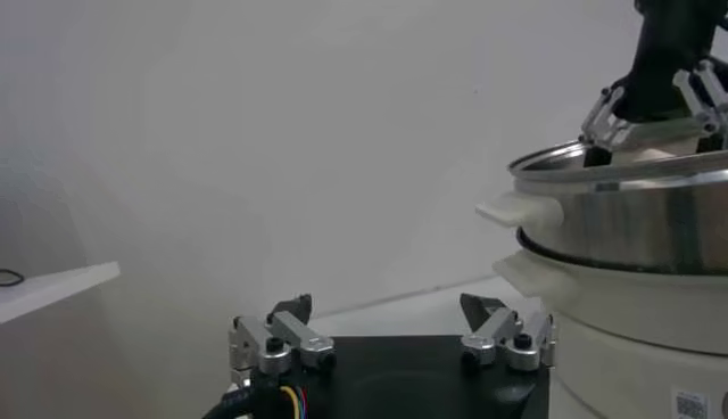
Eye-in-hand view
Prompt: What's the distance to the steamer wall @ [637, 223] from the camera position (mm)?
Response: Around 237 mm.

Prompt: Please report the distance between the lens and the spot at pixel [80, 172]. (in mm)
Response: The spot at pixel [80, 172] sits about 646 mm away.

Prompt: What's the straight distance from the steamer wall @ [637, 223] over to the spot at pixel [321, 322] (mm)?
Response: Roughly 527 mm in a straight line.

Prompt: How far away does the spot at pixel [51, 37] sit from the point where this was shot (mm)?
Response: The camera is 605 mm from the spot at pixel [51, 37].

